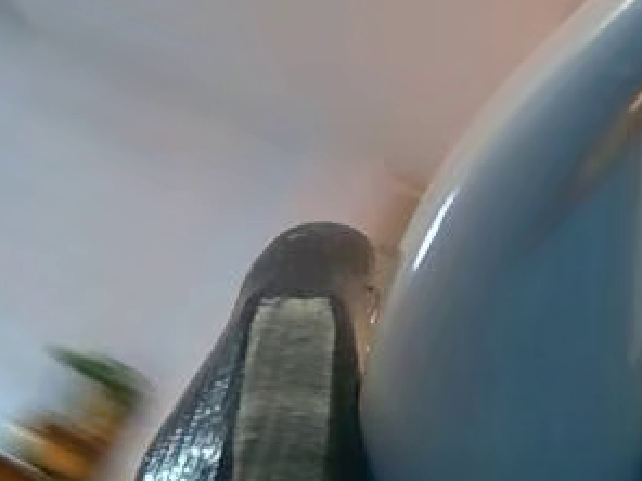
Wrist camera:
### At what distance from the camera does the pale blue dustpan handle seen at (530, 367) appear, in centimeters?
Estimated at 5.9 centimeters.

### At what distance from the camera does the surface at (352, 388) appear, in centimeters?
Estimated at 6.3 centimeters.

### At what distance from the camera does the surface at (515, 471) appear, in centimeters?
Estimated at 5.9 centimeters.

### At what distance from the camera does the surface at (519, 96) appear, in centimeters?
Estimated at 6.0 centimeters.

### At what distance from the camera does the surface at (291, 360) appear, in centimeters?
Estimated at 6.3 centimeters.

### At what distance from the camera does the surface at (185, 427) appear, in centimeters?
Estimated at 6.0 centimeters.

